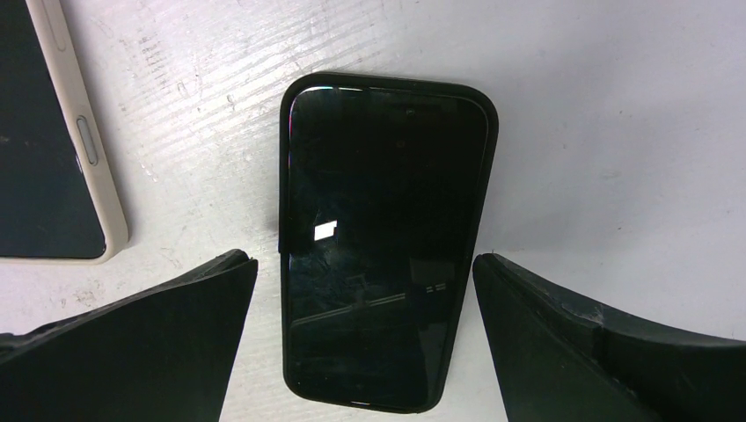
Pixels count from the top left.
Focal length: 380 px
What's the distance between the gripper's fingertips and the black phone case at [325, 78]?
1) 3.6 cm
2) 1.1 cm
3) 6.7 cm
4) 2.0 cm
3)
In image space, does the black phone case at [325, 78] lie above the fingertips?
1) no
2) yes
2)
